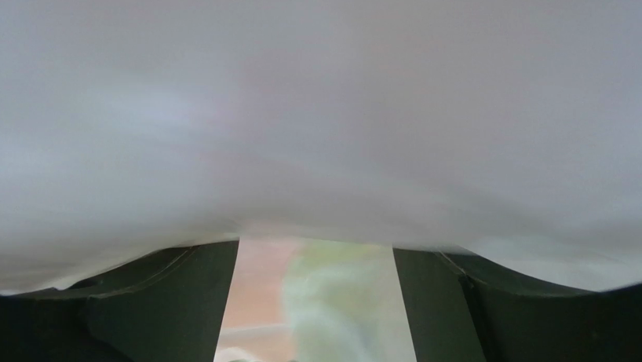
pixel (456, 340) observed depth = 0.082 m
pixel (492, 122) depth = 0.136 m
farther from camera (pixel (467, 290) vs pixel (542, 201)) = Pixel (542, 201)
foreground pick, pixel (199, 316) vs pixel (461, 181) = Pixel (199, 316)
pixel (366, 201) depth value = 0.154 m
